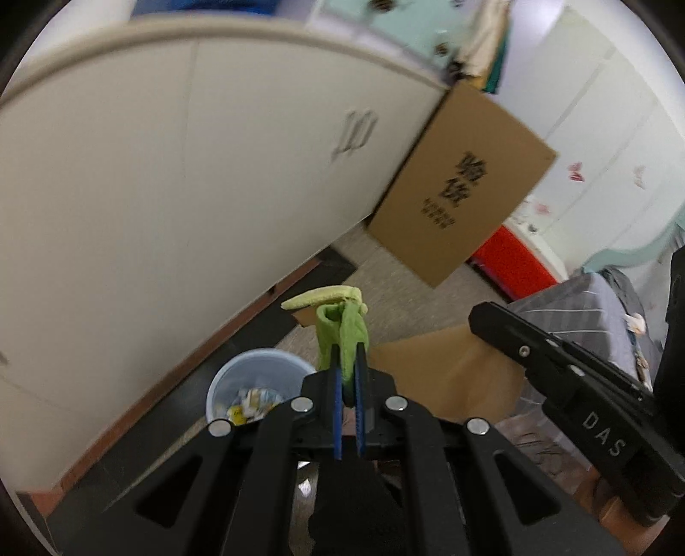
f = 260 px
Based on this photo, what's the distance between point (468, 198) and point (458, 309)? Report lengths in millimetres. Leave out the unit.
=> 540
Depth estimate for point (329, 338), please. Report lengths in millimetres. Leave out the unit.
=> 141
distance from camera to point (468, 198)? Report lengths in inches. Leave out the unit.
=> 34.3
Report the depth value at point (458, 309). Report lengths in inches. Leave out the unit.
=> 46.1
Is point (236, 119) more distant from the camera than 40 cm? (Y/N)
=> N
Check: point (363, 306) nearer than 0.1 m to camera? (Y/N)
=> N
